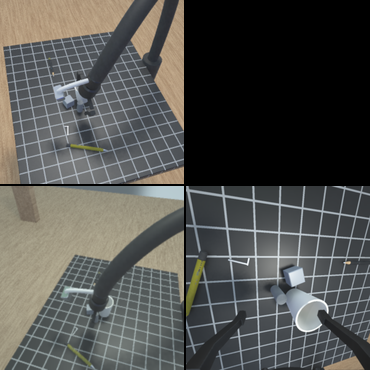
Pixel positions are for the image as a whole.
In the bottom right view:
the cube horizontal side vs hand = right
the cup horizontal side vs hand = right
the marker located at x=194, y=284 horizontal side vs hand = left
